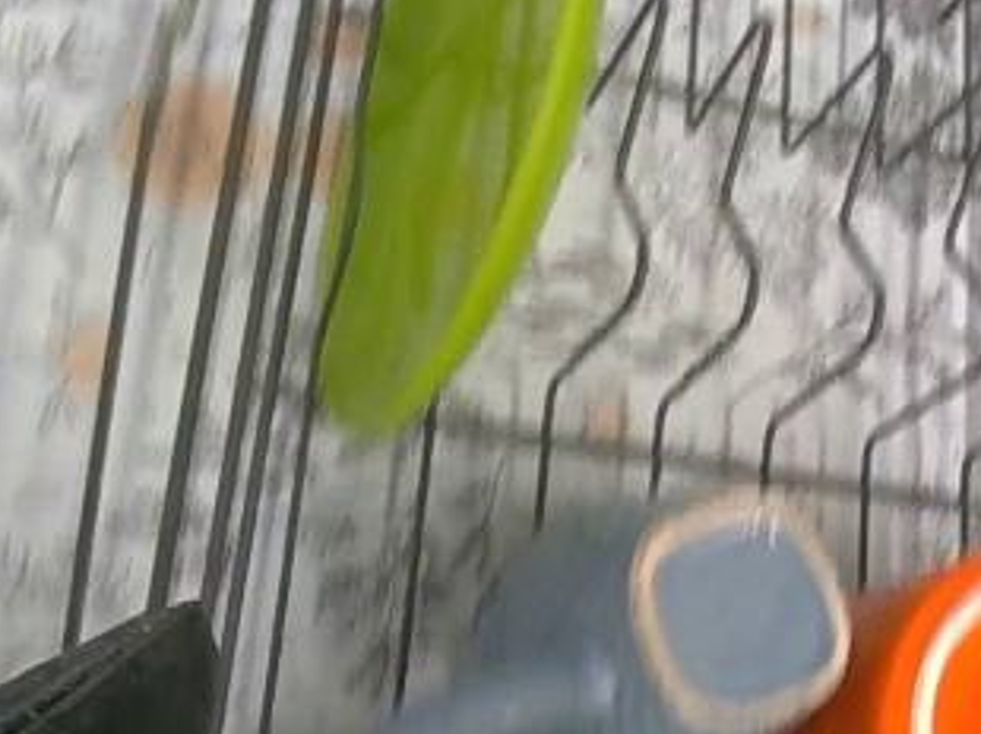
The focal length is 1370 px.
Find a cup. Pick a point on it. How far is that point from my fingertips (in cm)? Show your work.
Where the fingertips would meet: at (594, 641), depth ≈ 14.9 cm
Cup: at (659, 621), depth ≈ 25.5 cm
Forward = object depth - fingertip depth = 25.5 - 14.9 = 10.6 cm
Right of the fingertips ≈ 1.1 cm
Down from the fingertips ≈ 1.0 cm
Straight-line distance = √(forward² + right² + down²) = √(10.6² + 1.1² + 1.0²) = 10.7 cm
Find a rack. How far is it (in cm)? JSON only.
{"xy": [818, 321], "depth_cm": 40.8}
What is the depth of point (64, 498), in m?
0.339
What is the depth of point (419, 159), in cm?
31.9
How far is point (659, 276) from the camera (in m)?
0.398
